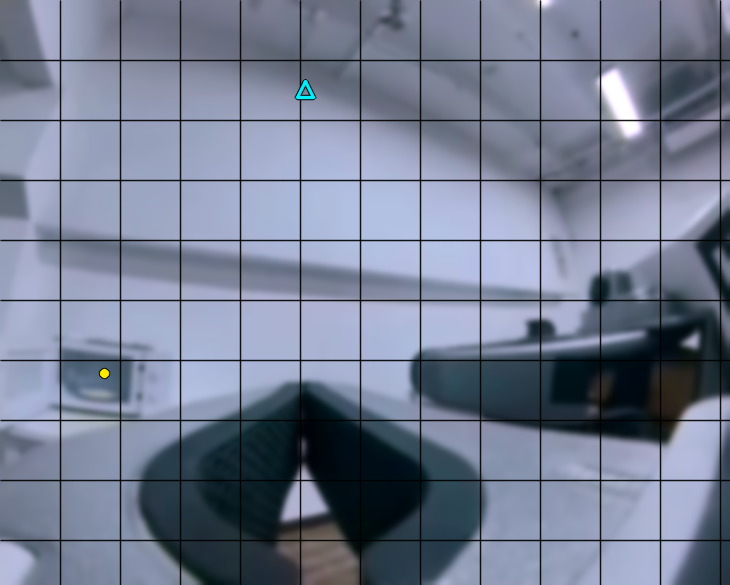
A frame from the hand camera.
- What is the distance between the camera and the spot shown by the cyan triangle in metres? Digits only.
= 1.68
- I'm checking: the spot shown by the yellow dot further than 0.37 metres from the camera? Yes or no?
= Yes
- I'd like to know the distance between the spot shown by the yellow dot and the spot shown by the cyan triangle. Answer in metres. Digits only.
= 2.10
